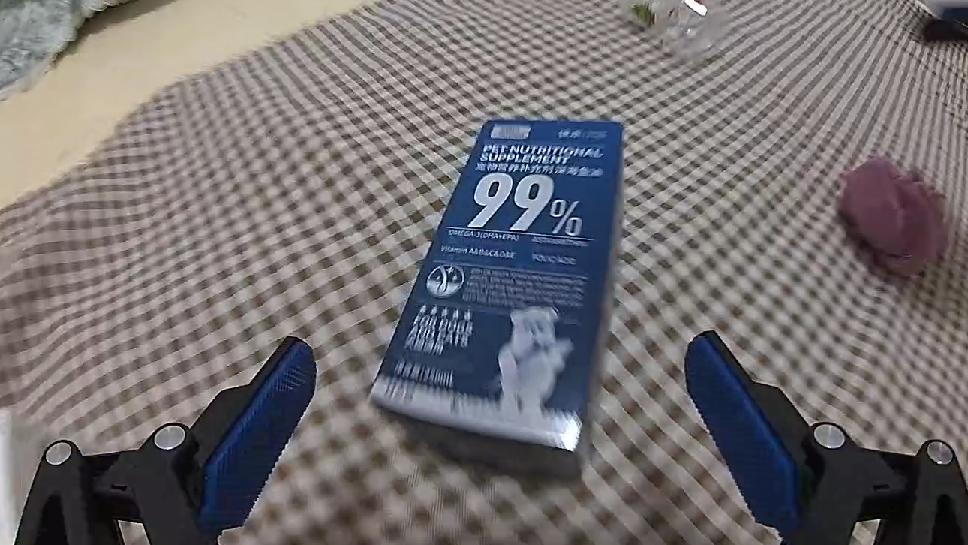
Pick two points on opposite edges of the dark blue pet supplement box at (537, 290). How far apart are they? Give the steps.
Actual size ≈ 5.9 cm
Edge pixels: (419, 270), (608, 302)
Apparent size = √((608 − 419)² + (302 − 270)²) = 192 px
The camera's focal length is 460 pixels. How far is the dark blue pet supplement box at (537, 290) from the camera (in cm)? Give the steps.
Depth = focal length × actual size / apparent size = 460 × 5.9 / 192 = 14.1 cm
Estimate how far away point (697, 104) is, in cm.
30.1
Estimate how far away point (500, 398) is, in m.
0.113
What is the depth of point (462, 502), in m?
0.145
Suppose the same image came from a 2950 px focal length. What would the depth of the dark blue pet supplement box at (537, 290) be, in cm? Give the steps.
Depth = focal length × actual size / apparent size = 2950 × 5.9 / 192 = 90.7 cm
